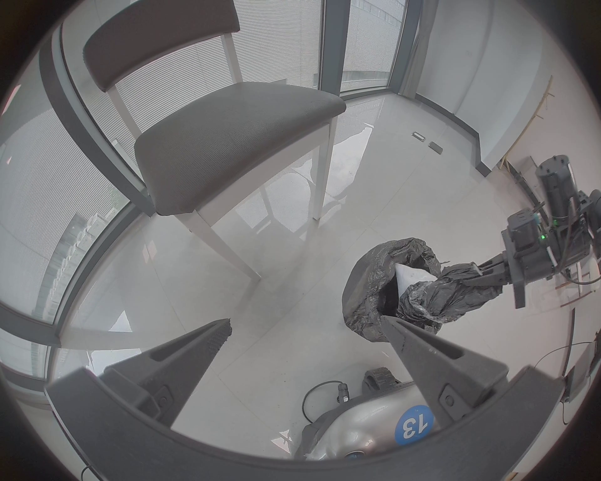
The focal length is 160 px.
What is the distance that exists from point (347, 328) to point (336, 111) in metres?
0.581

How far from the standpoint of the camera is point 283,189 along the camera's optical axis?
716 millimetres

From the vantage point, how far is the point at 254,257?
0.581 meters

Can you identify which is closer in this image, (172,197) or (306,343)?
(172,197)

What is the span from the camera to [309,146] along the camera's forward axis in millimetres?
298

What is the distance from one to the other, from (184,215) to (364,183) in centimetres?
77.1

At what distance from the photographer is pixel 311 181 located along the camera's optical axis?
0.754 meters

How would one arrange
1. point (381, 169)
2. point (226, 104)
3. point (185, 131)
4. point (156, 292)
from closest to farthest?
point (185, 131) < point (226, 104) < point (156, 292) < point (381, 169)

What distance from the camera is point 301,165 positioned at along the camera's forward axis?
0.786 metres

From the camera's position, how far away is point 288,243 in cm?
60.4

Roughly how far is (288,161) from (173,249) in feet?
2.083

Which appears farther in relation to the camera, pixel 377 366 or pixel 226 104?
pixel 377 366

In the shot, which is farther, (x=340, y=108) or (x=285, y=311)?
(x=285, y=311)

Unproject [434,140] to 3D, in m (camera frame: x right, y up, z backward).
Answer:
(1.185, 0.893, -1.016)

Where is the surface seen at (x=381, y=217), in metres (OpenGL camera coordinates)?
(0.353, 0.103, -0.659)

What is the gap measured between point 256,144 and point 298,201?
0.507 m

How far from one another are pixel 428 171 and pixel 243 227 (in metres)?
1.135

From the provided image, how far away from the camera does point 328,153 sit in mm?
373

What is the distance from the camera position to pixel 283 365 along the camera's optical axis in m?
0.432

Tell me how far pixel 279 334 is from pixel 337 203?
561 millimetres

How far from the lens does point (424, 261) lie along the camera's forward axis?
32.8cm

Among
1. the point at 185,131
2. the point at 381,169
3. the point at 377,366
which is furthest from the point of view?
the point at 381,169

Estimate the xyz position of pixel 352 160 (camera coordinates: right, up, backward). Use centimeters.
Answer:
(28.9, 44.6, -81.3)
